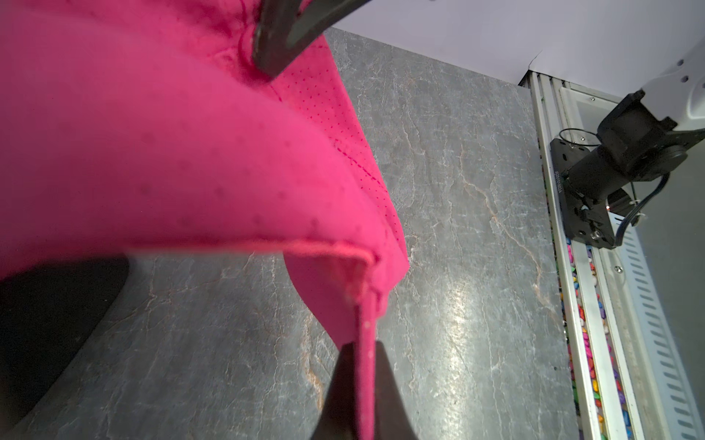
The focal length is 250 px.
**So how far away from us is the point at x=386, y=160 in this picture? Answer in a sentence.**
The point at x=386, y=160 sits 38.6 cm from the camera.

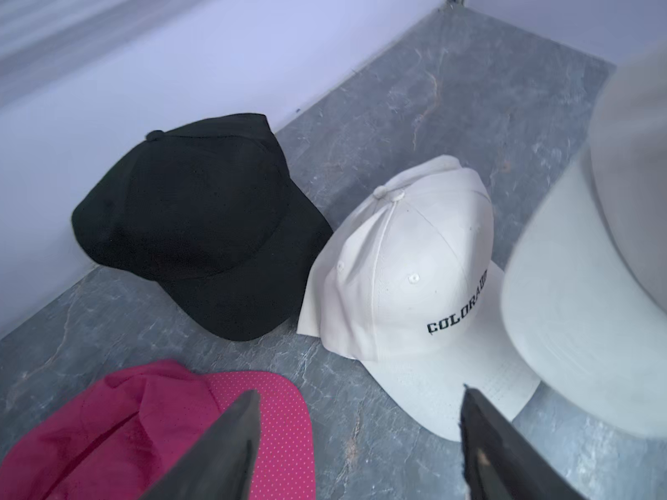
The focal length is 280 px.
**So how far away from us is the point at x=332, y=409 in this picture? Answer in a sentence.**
The point at x=332, y=409 sits 28.0 cm from the camera.

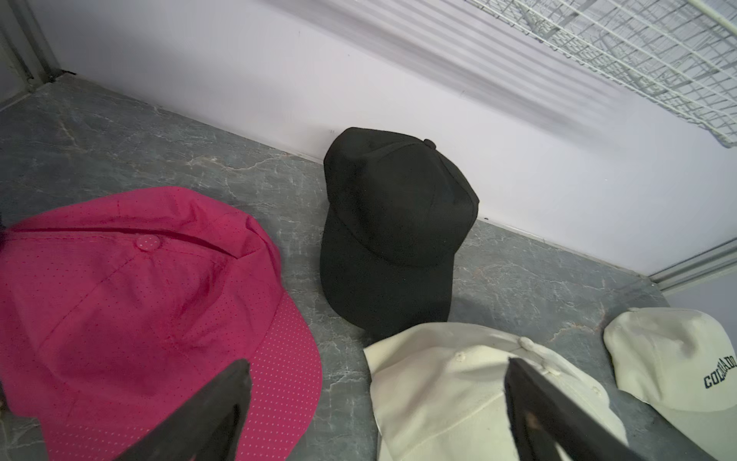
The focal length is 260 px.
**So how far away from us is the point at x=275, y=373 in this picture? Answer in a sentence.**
The point at x=275, y=373 sits 23.3 cm from the camera.

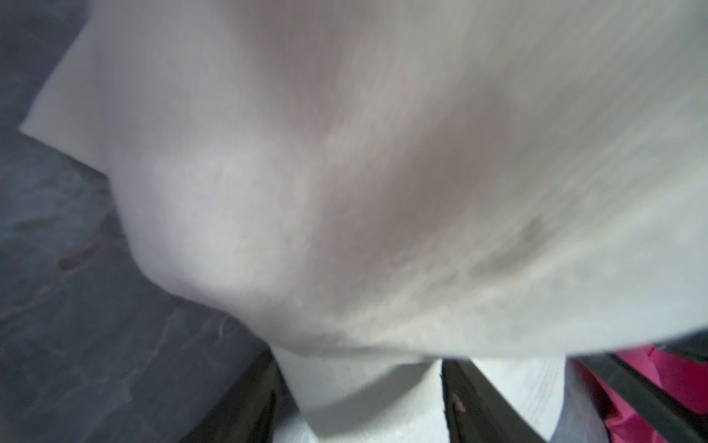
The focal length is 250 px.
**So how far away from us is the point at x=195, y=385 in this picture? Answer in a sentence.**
The point at x=195, y=385 sits 8.5 cm from the camera.

